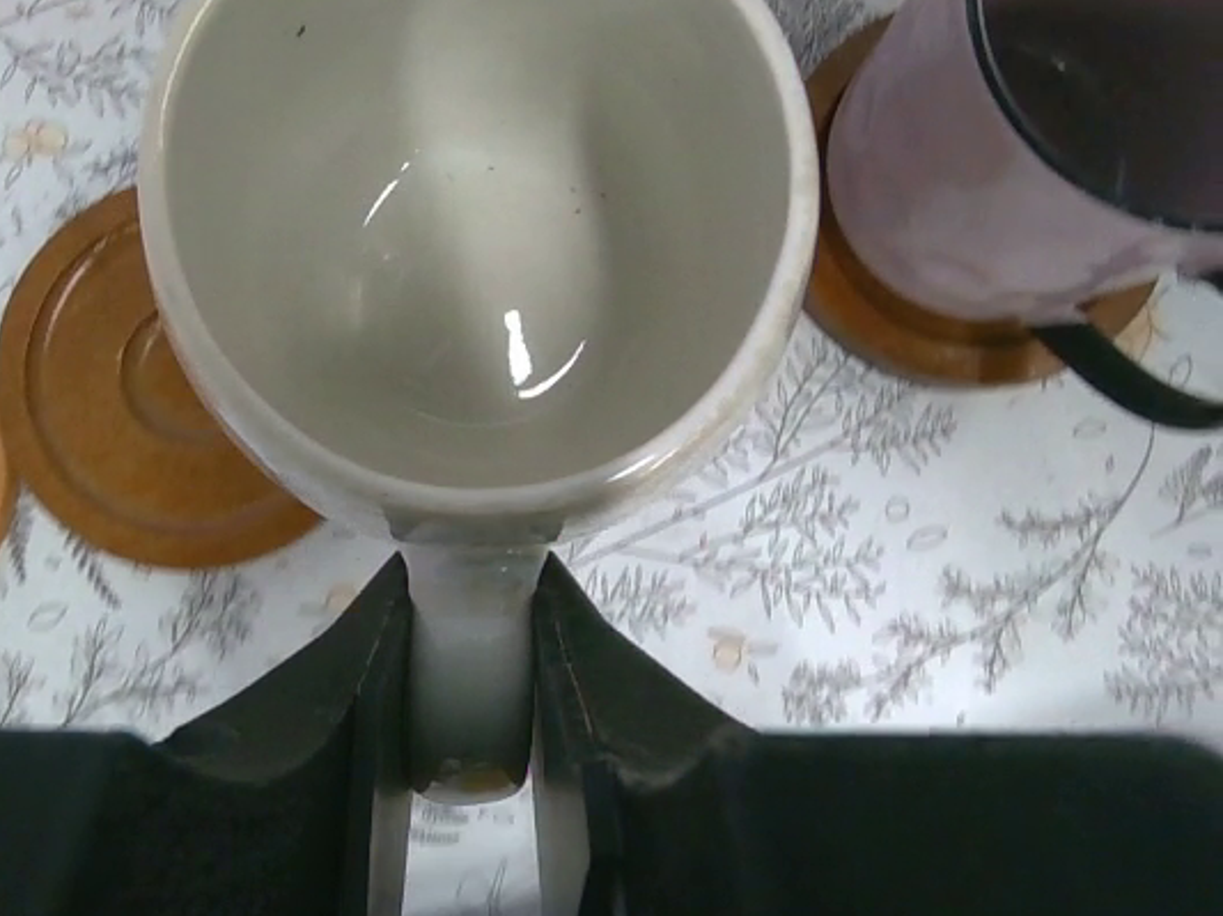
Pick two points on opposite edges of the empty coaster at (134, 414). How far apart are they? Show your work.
Physical span ≈ 9.8 cm
Edge pixels: (35, 259), (208, 567)
Span in pixels = sqrt((208 - 35)^2 + (567 - 259)^2) = 353 px
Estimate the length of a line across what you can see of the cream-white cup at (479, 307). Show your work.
Physical span ≈ 7.5 cm
Edge pixels: (235, 437), (811, 132)
Span in pixels = sqrt((811 - 235)^2 + (437 - 132)^2) = 652 px
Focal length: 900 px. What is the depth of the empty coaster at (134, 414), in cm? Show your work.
Distance = focal length * physical span / span in pixels = 900 * 9.8 / 353 = 25.0 cm
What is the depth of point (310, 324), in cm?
13.5
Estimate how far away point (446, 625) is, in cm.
12.0
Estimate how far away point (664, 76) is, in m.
0.118
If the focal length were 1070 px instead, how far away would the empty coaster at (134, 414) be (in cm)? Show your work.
Distance = focal length * physical span / span in pixels = 1070 * 9.8 / 353 = 29.7 cm
